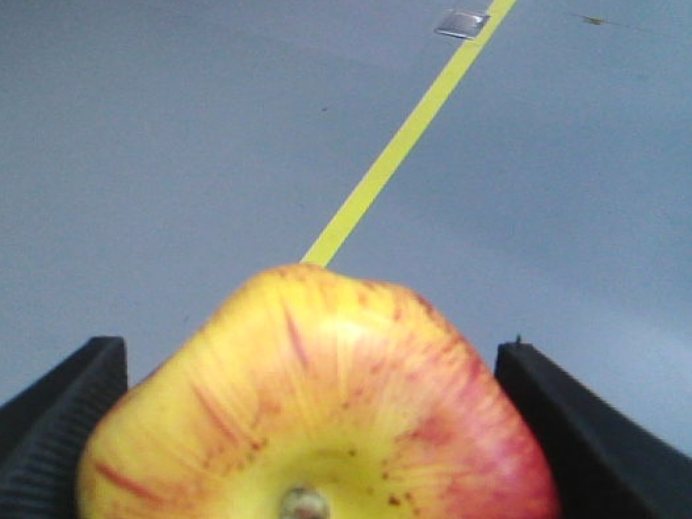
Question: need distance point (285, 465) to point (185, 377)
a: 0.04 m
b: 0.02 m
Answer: b

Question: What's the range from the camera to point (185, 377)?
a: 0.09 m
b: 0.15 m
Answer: a

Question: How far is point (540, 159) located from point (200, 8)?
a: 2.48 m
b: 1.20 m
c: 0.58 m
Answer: b

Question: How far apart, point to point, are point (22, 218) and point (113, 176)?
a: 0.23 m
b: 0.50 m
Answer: a

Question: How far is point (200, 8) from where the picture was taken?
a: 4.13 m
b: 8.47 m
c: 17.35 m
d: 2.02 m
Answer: d

